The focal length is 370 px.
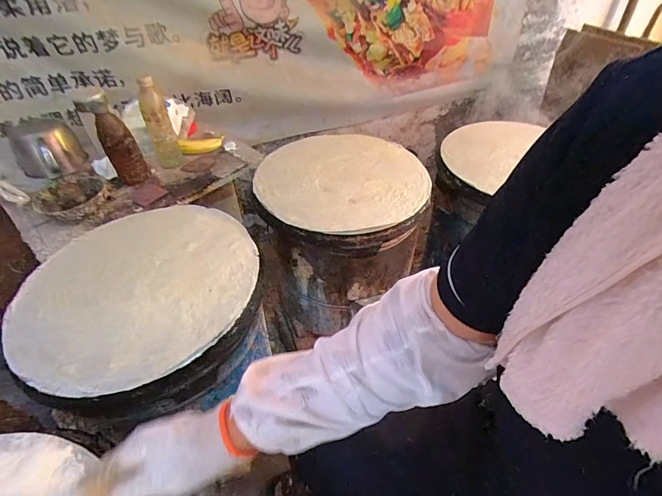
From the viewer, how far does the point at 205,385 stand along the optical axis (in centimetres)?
53.3

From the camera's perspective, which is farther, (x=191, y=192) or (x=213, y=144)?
(x=213, y=144)

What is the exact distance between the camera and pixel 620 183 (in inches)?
7.17

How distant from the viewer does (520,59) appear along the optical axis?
1569 millimetres

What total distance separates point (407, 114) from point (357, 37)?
1.203 ft

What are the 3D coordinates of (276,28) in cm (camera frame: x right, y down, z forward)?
(-16.5, -66.2, 111.1)

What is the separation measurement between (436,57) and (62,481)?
1.55 meters

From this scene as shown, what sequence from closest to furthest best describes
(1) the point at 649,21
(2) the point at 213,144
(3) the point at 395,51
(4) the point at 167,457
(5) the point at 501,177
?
(4) the point at 167,457 < (5) the point at 501,177 < (2) the point at 213,144 < (3) the point at 395,51 < (1) the point at 649,21

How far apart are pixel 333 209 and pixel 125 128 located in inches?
20.42

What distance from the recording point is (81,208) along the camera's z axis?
78.6cm

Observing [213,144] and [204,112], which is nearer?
[213,144]

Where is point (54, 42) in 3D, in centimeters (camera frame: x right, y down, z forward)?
(-75.5, -56.2, 100.6)

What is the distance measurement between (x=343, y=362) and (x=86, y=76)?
1201 mm

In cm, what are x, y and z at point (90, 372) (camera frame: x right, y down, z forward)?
(-32.4, 16.9, 49.7)

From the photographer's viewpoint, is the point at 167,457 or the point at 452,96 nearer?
the point at 167,457

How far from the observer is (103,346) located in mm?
522

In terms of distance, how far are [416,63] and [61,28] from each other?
1.11 meters

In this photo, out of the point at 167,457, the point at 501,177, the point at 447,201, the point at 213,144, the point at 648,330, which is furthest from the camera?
the point at 213,144

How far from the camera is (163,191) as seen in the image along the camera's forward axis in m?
0.90

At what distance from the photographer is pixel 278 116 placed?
4.197ft

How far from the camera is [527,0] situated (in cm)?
143.1

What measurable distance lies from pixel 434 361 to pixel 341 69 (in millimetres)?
1159

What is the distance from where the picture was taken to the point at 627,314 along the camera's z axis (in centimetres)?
16.7
